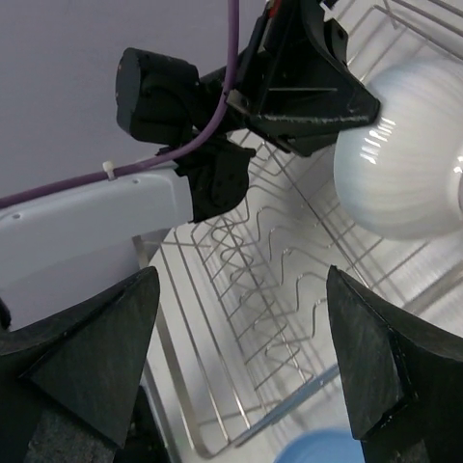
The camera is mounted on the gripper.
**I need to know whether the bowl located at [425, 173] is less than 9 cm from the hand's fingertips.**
No

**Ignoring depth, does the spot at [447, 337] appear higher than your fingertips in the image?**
No

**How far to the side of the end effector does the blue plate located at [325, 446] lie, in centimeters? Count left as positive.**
-7.0

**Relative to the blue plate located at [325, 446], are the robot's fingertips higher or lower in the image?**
Higher

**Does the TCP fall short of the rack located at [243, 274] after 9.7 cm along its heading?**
Yes

